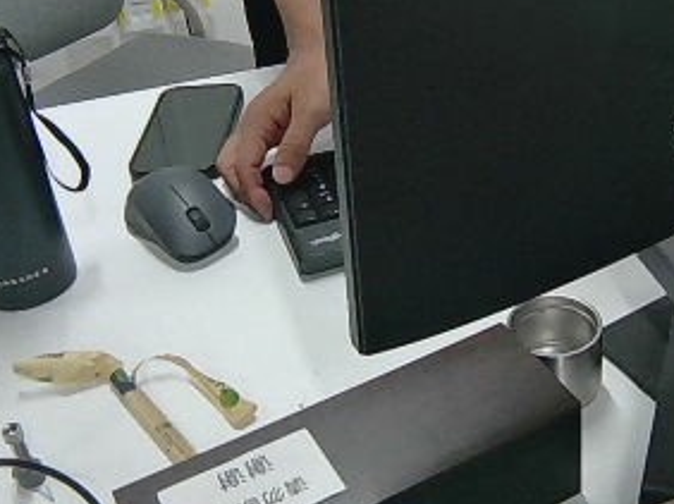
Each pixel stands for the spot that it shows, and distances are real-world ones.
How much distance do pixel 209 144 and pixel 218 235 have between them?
14.3 cm

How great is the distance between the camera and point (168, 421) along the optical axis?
69.7cm

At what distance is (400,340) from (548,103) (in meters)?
0.132

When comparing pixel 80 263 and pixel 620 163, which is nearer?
pixel 620 163

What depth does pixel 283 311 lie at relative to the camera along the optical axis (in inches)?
30.28

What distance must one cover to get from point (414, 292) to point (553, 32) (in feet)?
0.441

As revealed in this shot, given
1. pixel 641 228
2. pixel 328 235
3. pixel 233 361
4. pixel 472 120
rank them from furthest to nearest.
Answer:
pixel 328 235, pixel 233 361, pixel 641 228, pixel 472 120

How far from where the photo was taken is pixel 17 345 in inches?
30.65

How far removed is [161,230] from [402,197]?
393 mm

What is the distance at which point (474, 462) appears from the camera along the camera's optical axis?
0.553 m

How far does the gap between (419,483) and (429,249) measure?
0.124 m

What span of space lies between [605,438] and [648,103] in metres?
0.224

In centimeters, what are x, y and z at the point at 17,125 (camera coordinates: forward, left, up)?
(74.4, 20.4, 8.3)

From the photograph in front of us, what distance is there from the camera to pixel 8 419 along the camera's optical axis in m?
0.721

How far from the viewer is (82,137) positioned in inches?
39.37

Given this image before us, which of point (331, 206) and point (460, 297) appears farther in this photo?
point (331, 206)

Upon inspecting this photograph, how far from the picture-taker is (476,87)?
0.450 m

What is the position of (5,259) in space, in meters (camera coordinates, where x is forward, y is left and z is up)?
(0.785, 0.222, -0.004)

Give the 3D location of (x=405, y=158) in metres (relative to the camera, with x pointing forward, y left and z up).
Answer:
(0.458, -0.028, 0.039)

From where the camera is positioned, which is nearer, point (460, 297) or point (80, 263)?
point (460, 297)

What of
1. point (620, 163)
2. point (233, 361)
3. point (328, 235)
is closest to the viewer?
point (620, 163)

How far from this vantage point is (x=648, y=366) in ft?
2.196

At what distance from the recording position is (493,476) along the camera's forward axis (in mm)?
563
